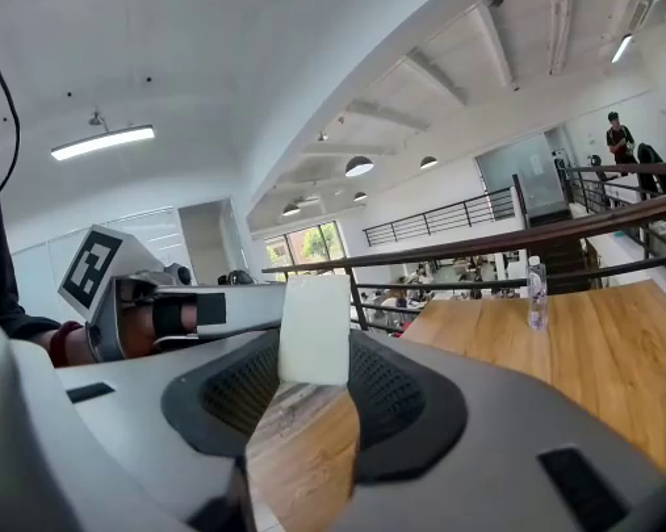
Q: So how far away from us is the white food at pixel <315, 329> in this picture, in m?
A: ~0.12 meters
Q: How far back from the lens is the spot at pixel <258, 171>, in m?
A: ~2.30 meters
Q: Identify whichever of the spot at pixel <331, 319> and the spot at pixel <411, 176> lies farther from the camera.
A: The spot at pixel <411, 176>
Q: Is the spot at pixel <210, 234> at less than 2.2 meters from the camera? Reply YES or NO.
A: NO
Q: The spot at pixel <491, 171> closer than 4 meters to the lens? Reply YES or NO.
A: NO
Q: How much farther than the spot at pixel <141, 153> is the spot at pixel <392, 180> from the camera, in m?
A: ~4.70 meters
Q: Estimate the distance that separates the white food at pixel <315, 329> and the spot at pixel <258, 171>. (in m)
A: ~2.70 meters
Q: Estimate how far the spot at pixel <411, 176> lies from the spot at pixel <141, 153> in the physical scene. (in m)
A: ~7.20 meters
